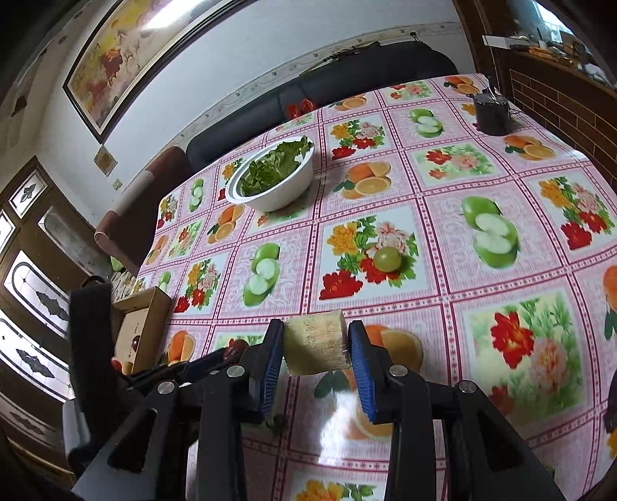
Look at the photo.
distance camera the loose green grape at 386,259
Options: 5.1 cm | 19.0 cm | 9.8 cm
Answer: 19.0 cm
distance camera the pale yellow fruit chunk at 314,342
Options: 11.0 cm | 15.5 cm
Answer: 11.0 cm
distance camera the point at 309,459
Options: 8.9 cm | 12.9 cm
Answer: 12.9 cm
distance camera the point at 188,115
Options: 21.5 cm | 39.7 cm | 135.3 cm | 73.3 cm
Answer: 135.3 cm
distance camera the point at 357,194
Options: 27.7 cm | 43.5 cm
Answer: 27.7 cm
